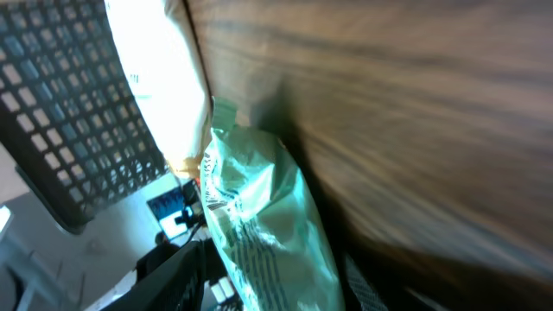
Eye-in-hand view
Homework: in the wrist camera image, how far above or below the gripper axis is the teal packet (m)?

0.022 meters up.

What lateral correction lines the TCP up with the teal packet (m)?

0.004 meters left.

